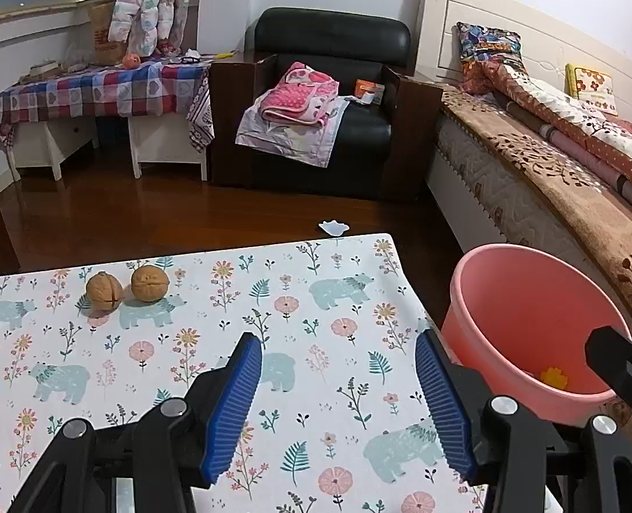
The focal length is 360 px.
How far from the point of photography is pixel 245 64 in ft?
3.867

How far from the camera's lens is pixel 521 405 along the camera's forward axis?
2.83 inches

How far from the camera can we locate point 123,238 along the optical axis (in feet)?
3.892

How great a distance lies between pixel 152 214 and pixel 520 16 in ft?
6.976

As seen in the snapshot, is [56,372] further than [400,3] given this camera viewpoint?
No

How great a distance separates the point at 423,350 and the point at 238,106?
53.06 inches

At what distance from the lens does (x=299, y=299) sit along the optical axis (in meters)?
0.336

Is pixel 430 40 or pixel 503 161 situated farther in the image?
pixel 430 40

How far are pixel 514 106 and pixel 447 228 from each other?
59.2cm

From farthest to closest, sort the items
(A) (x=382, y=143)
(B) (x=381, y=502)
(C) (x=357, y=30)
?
(C) (x=357, y=30)
(A) (x=382, y=143)
(B) (x=381, y=502)

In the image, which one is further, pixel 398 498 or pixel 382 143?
pixel 382 143

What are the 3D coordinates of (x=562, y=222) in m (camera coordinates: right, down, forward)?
(0.498, -0.068, 0.595)

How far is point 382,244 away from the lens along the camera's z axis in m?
0.399

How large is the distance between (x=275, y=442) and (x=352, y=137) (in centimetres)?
123.9

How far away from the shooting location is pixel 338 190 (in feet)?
4.763

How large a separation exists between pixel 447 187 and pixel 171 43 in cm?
146.6

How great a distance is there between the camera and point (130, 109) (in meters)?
1.261

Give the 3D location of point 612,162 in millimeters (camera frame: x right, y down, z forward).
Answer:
(770, -246, 664)

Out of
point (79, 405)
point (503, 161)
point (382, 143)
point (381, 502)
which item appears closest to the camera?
point (381, 502)

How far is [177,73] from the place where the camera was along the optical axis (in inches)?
47.55

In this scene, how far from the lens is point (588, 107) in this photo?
1.430m

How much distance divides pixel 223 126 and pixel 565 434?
4.717 feet

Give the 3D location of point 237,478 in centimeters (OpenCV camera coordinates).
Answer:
(-5.4, 14.5, 19.8)
